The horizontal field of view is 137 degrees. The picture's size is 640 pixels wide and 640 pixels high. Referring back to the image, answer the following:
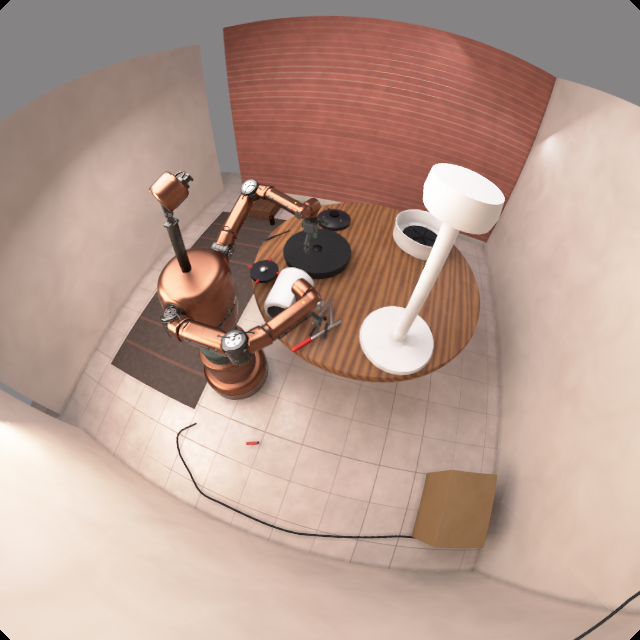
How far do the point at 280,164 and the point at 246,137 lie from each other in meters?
0.619

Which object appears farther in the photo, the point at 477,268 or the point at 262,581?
the point at 477,268

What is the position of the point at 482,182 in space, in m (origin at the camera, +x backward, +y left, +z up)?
(-0.704, -0.545, 0.461)

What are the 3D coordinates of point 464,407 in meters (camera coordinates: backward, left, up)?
(-2.005, -1.248, -0.756)

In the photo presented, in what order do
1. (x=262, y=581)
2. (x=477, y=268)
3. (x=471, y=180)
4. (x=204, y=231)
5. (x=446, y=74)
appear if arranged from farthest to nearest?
(x=204, y=231)
(x=477, y=268)
(x=446, y=74)
(x=262, y=581)
(x=471, y=180)

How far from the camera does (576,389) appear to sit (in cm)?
109.7

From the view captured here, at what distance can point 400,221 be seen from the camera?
211.0 centimetres

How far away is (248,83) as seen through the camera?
2.250m

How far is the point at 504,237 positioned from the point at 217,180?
4093mm

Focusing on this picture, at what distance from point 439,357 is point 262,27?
365.2cm

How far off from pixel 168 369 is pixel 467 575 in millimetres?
3015

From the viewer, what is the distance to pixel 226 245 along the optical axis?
1.300 meters

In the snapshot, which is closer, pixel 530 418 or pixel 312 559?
pixel 312 559

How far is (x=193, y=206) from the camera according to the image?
3.262 metres

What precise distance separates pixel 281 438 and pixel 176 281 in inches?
53.97

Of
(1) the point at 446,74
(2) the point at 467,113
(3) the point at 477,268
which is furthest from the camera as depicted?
(3) the point at 477,268

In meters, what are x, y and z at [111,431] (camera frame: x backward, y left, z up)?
(-1.755, 1.874, -1.002)

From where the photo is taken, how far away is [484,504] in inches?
47.67

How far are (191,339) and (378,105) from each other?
2.925 m

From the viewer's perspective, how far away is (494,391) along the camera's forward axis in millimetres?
2075

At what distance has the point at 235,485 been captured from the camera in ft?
5.408

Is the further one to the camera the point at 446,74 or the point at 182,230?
the point at 182,230

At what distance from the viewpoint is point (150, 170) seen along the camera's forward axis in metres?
2.270
